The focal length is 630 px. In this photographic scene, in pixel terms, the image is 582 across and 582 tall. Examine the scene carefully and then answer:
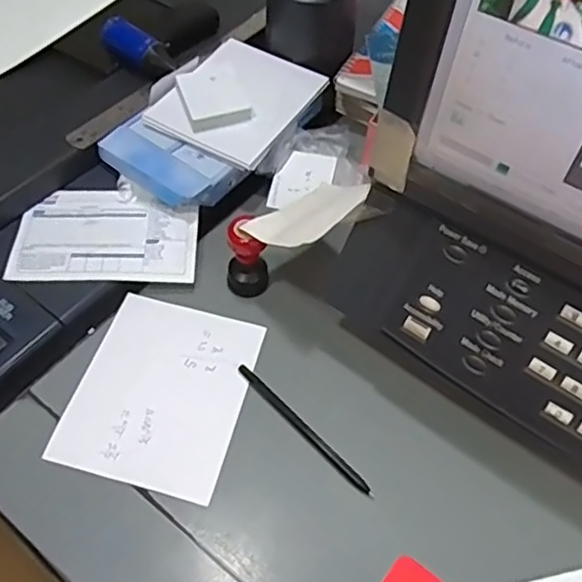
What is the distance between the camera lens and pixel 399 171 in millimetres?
413

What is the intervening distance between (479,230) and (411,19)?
0.478ft

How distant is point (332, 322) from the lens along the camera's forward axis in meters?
0.560

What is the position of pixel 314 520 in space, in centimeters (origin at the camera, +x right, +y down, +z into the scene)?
(1.6, 15.9, 46.3)

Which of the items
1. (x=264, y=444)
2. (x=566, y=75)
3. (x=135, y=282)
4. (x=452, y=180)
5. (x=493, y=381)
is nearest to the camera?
(x=566, y=75)

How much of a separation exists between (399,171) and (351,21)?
32.9 centimetres

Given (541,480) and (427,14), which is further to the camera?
(541,480)

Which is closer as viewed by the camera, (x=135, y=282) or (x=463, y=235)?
(x=463, y=235)

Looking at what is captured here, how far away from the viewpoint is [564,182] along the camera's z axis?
1.163 feet

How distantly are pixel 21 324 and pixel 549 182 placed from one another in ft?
1.373

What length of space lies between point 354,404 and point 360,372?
0.030 m

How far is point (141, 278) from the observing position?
1.825 ft

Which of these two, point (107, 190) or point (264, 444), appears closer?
point (264, 444)

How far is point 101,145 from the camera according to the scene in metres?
0.609

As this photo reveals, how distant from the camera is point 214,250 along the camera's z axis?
0.604 m

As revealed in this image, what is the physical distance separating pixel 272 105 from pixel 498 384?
1.165 feet

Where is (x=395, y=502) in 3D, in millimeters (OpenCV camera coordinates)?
(75, 150, 474)

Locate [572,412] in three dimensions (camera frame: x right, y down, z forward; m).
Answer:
(0.180, 0.077, 0.417)

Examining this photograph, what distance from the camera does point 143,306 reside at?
553mm

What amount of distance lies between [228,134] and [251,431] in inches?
11.31

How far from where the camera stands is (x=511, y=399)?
1.428 feet

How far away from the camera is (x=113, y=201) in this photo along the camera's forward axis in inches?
23.61

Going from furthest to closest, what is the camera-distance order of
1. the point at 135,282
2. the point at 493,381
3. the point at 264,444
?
the point at 135,282 → the point at 264,444 → the point at 493,381
